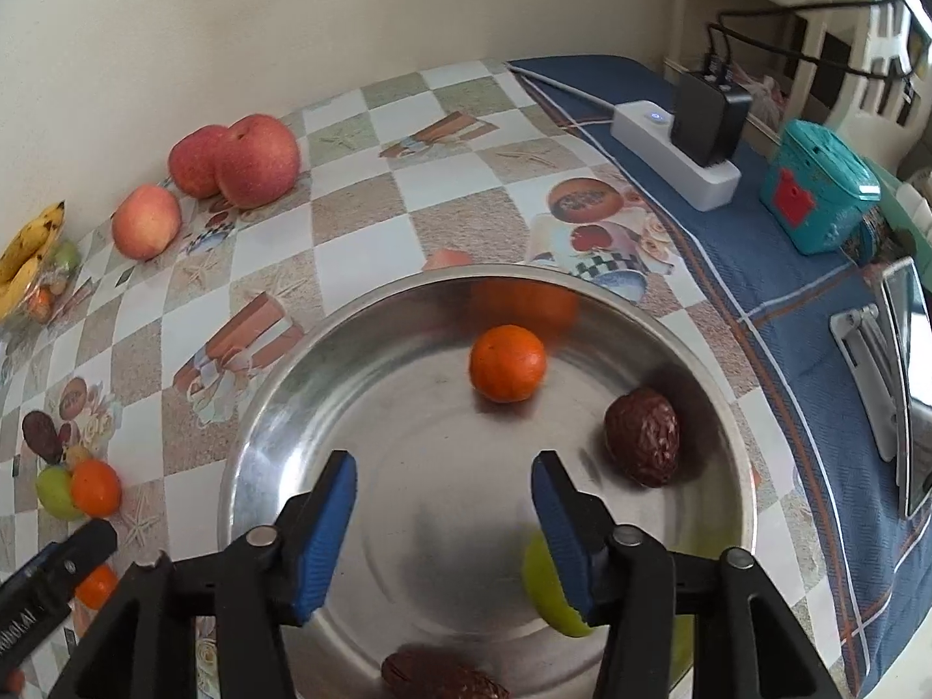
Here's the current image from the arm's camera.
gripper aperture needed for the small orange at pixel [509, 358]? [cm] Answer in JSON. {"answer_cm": 3.4}
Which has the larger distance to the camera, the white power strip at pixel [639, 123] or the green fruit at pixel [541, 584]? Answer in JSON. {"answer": "white power strip"}
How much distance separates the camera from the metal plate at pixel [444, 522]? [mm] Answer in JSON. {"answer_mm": 171}
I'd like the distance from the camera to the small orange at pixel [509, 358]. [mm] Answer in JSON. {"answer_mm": 172}
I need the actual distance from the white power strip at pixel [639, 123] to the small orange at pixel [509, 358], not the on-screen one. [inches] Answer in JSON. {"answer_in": 9.4}
